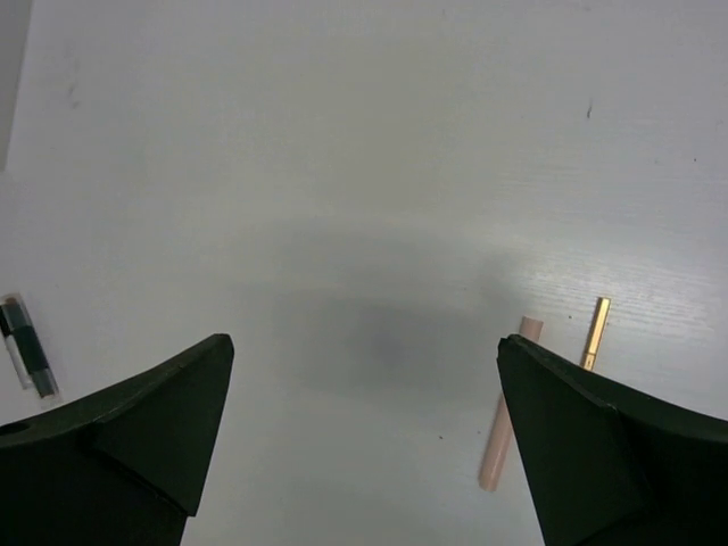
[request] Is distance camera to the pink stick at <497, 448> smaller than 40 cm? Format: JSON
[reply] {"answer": true}
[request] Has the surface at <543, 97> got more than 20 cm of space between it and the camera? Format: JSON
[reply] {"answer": true}
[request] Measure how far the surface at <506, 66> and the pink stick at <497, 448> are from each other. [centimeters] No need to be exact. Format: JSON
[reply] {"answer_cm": 28}
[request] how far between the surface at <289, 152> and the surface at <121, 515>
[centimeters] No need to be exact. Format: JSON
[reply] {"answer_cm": 33}
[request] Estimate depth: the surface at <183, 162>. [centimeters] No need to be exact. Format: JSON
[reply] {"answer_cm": 40}
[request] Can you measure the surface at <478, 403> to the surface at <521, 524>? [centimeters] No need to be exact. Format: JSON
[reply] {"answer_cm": 9}
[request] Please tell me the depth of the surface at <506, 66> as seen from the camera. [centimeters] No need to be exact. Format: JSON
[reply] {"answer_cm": 33}
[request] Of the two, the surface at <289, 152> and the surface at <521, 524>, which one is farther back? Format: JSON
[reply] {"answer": "surface at <289, 152>"}
